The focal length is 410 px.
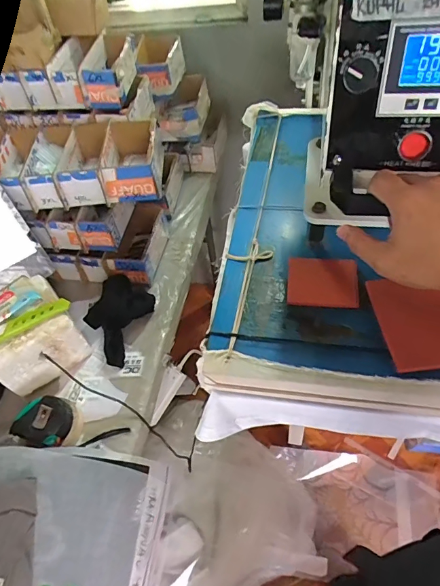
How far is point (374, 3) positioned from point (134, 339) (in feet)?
1.954

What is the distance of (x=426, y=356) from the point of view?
0.518m

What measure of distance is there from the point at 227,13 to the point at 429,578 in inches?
42.73

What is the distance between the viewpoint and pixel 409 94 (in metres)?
0.354

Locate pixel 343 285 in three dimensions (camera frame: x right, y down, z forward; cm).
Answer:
(16.2, -0.9, 53.7)

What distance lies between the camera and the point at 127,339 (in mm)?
744

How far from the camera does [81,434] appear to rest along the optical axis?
25.76 inches

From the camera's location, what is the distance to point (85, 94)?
30.75 inches

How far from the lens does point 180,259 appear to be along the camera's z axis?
85.6 centimetres

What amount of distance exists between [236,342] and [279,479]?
23.93 inches

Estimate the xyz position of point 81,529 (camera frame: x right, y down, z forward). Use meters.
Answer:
(-0.186, 0.317, 0.547)

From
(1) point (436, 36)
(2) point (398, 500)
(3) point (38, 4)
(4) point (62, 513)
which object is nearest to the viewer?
(1) point (436, 36)

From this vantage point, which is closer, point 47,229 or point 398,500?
point 47,229

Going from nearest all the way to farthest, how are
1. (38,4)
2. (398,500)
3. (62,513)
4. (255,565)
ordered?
(62,513) → (38,4) → (255,565) → (398,500)

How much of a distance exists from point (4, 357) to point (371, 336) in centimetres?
53.4

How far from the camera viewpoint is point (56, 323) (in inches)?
25.76

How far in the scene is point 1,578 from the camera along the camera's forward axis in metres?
0.455

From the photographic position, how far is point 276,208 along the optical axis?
0.658 meters

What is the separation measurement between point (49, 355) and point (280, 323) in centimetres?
40.3

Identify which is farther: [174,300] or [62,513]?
[174,300]

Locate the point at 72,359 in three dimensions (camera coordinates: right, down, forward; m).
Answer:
(-0.257, 0.116, 0.710)

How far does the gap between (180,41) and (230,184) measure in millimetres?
393

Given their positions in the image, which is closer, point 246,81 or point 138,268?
point 138,268
